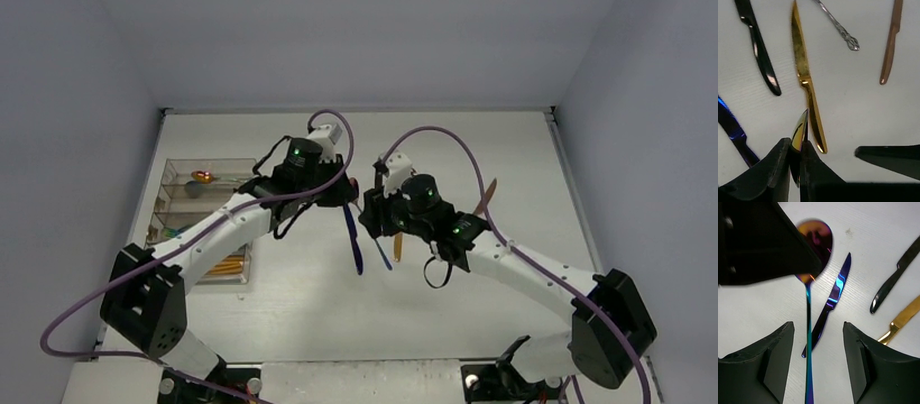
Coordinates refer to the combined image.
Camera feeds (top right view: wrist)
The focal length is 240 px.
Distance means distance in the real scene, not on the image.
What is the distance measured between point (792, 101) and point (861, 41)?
0.154 meters

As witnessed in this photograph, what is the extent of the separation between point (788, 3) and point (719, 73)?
0.133 metres

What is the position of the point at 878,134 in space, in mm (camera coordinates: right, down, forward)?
(97, 56, 396)

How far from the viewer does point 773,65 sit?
12.13 inches

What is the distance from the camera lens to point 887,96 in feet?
1.349

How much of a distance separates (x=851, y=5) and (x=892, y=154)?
11.18 inches

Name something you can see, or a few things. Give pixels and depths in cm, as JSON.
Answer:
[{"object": "silver spoon", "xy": [822, 6], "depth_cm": 34.9}, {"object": "gold knife", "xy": [806, 70], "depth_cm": 33.0}, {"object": "black knife", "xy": [755, 34], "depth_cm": 29.4}, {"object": "copper knife", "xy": [892, 27], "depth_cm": 42.2}]

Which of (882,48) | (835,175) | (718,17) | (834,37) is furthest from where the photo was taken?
(882,48)

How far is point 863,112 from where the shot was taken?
38.3 cm

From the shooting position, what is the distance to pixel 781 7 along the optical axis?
318 mm

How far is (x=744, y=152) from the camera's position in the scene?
28.0 cm

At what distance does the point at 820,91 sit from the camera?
1.127 feet

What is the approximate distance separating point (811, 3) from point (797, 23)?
39 mm

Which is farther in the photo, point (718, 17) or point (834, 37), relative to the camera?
point (834, 37)

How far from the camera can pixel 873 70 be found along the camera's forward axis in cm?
39.9

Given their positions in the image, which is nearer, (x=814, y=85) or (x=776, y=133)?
(x=776, y=133)

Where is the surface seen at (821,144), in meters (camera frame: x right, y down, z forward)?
(0.003, 0.063, 0.338)

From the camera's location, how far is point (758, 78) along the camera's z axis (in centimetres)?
29.7
